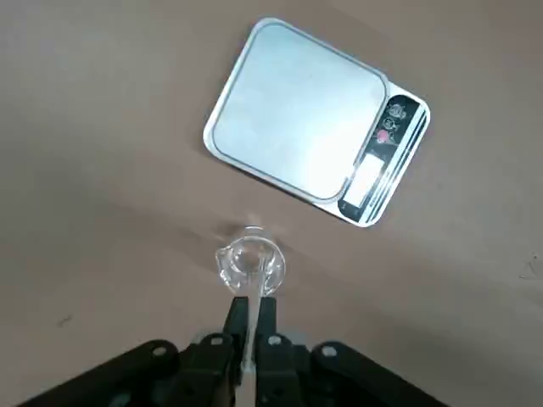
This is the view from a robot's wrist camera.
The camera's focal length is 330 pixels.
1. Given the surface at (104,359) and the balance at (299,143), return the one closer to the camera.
I'd say the balance at (299,143).
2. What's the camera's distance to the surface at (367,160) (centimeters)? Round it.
The camera is 34 cm from the surface at (367,160).
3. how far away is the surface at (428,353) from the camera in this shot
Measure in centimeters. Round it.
The depth is 39 cm.
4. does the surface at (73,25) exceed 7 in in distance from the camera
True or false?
true
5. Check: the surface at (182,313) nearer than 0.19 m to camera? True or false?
false
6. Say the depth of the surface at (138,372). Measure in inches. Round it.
The camera is 4 in from the surface at (138,372).
